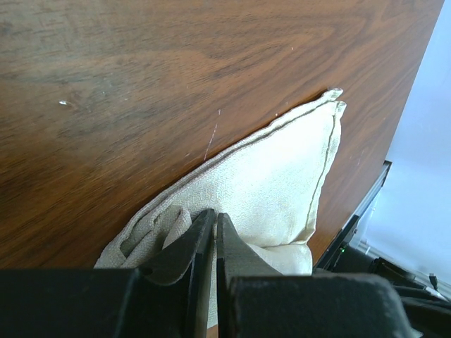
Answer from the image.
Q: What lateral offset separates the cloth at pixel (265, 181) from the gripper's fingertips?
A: right 1.3 in
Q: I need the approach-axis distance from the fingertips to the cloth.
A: 1.6 in
